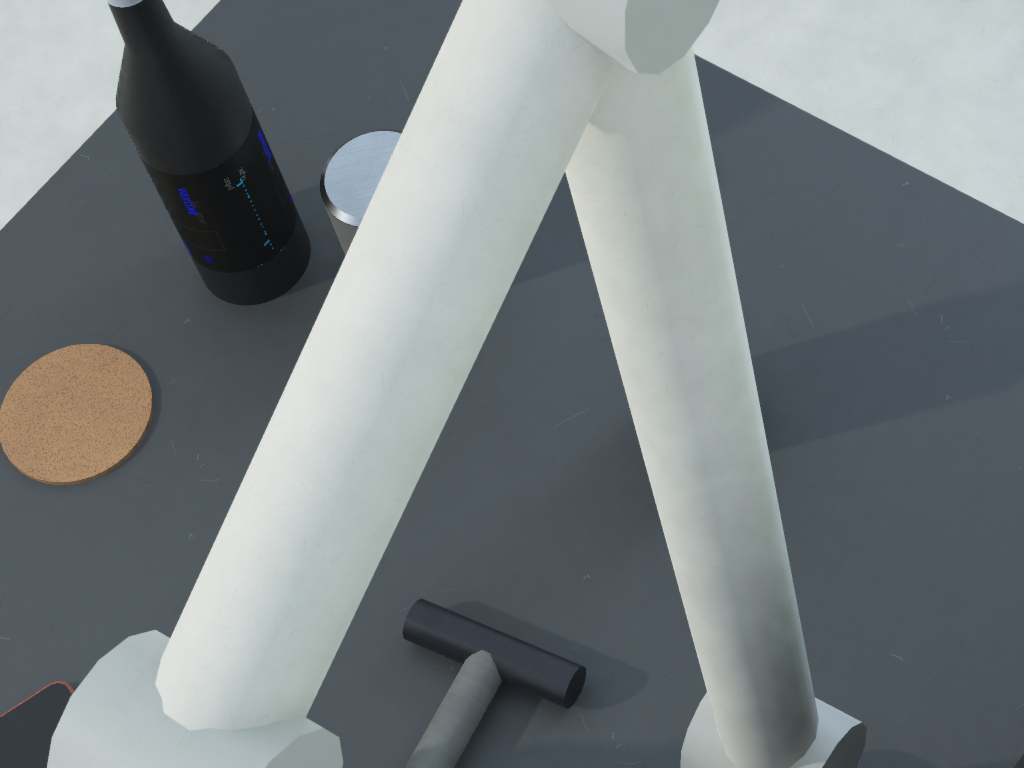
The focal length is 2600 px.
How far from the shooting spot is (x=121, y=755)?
84.3 cm

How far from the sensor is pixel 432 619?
154.3 centimetres

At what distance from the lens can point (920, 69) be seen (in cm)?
288.1

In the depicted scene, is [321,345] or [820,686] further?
[820,686]

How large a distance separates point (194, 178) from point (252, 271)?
0.357 feet

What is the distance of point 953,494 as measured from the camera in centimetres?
155.4

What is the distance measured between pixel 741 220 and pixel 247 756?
0.909 m

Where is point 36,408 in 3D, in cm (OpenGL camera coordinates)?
(-31.0, -1.6, -169.8)

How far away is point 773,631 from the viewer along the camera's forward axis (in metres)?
1.185

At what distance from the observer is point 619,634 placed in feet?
5.072

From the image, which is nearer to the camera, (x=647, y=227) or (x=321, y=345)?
(x=321, y=345)

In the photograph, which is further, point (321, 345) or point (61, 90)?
point (61, 90)

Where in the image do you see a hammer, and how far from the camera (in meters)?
(480,677), 1.520 meters

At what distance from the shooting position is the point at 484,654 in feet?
5.008

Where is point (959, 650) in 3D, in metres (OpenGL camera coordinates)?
(0.258, -0.154, -1.503)

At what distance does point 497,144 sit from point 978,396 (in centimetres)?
84.6

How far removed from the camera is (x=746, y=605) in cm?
115.2

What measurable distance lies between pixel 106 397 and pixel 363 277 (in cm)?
90.9
